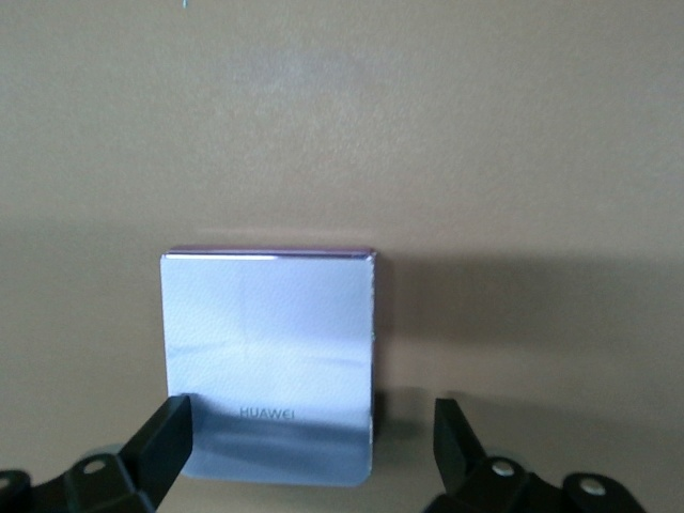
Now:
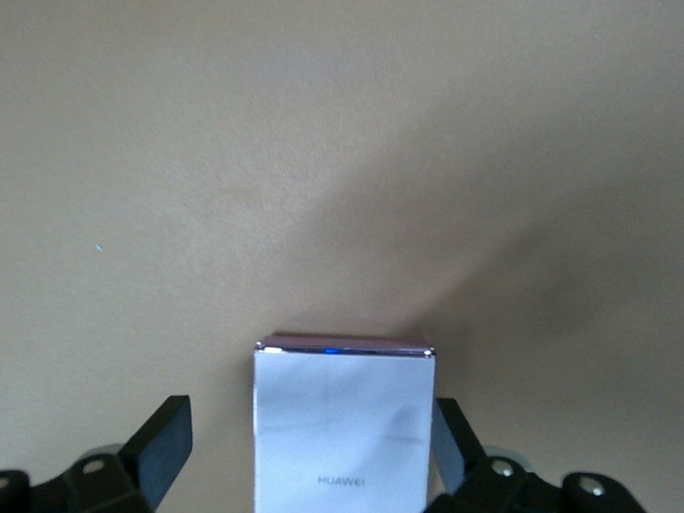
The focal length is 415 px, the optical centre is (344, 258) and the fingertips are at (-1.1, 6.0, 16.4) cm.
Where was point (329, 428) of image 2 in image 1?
[249, 348]
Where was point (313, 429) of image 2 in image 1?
[230, 349]
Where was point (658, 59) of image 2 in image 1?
out of view
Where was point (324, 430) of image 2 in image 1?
[243, 350]
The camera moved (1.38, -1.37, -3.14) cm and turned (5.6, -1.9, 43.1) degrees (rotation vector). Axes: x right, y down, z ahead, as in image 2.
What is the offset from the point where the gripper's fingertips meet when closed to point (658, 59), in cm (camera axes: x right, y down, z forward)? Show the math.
Match in image 1: out of view, so can't triangulate
Estimated depth: about 16.2 cm
Right of the camera: about 12.4 cm
Down from the camera: about -7.9 cm
Offset = (right, down, depth) - fingertips = (12.4, -7.9, 16.2) - (-1.1, 6.0, 16.4) = (13.5, -13.9, -0.2) cm
Would the fingertips close on that exact spot? no
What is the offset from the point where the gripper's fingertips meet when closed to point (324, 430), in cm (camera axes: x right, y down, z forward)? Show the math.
Match in image 1: (243, 350)
Lens distortion: small
With the camera's turn undone = (243, 350) rotated by (-5.6, 1.9, -43.1) degrees = (360, 431)
Shift in x = 360 - 324 = 36 px
Pixels from centre = 360 - 344 = 16 px
Depth = (focal length * move right - pixels from centre * move ahead) / shift = (415 * 1.38 - 16 * (-3.14)) / 36 = (572.7 - (-50.24)) / 36 = 622.94 / 36 = 17.3 cm
Right of the camera = (x - centre x) * depth / focal length = (324 - 344) * 17.3 / 415 = -0.8 cm
Down from the camera = (y - centre y) * depth / focal length = (430 - 258) * 17.3 / 415 = 7.2 cm
Offset = (right, down, depth) - fingertips = (-0.8, 7.2, 17.3) - (-1.1, 6.0, 16.4) = (0.3, 1.2, 0.9) cm
Would the fingertips close on that exact spot? maybe
